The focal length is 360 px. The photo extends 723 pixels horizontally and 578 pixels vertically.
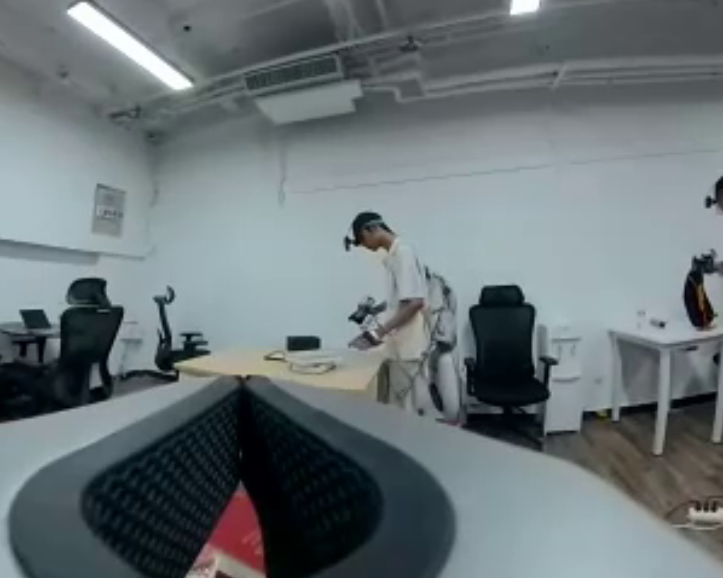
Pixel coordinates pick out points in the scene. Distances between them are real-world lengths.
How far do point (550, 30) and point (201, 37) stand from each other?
10.770ft

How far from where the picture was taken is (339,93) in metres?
2.966

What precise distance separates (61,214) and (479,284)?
4016 millimetres

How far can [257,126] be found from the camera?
3695mm

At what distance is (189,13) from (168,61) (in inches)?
24.96

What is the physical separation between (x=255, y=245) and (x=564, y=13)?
372.0 centimetres

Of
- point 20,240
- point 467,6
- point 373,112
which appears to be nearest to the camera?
point 20,240

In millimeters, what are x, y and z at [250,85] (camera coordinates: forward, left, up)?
(2799, 922, 1799)

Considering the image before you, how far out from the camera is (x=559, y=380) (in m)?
2.977

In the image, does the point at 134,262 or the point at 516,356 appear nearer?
the point at 516,356

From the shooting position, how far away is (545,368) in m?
2.825

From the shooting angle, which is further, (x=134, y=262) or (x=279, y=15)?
(x=134, y=262)

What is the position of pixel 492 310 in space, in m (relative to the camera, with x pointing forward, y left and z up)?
(3.126, -1.068, -0.194)

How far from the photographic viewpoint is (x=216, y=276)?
12.508 ft

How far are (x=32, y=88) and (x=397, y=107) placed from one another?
366.0 centimetres

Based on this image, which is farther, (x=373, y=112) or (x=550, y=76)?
(x=373, y=112)

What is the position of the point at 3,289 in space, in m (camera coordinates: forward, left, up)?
(2.222, 3.026, -0.179)

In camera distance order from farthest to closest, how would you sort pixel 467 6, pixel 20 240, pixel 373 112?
1. pixel 373 112
2. pixel 467 6
3. pixel 20 240

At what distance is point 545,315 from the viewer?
10.595 feet

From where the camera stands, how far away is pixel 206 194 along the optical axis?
3826 millimetres

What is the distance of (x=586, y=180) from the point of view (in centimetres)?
311.1

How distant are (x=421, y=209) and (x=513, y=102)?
1342 mm

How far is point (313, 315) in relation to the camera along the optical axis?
11.916 ft
